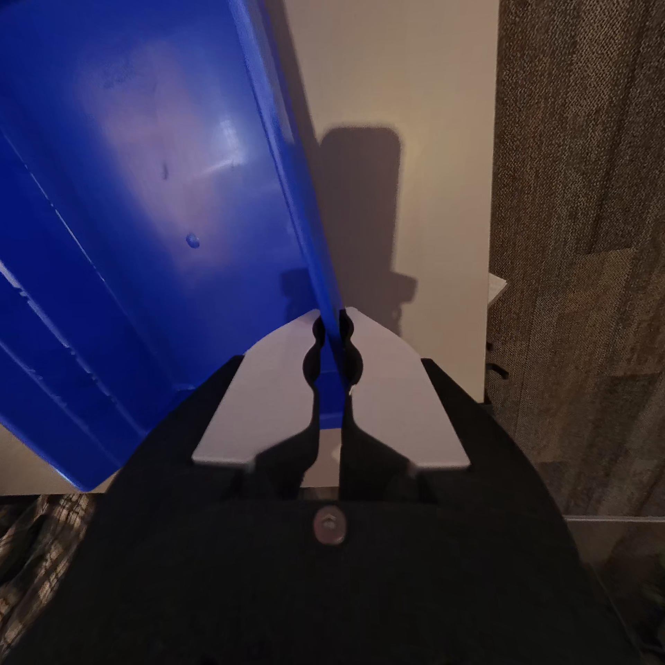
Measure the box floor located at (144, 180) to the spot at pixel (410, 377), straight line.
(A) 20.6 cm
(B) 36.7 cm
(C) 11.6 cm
(A)
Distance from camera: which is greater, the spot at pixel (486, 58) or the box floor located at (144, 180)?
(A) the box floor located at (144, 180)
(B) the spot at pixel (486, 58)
(A)
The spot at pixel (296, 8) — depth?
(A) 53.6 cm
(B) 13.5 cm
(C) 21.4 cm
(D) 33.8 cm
(B)
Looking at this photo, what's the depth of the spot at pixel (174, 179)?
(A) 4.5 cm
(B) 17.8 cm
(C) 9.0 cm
(B)
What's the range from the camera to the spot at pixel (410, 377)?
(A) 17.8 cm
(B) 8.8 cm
(B)
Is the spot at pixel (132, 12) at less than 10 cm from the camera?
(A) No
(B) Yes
(A)
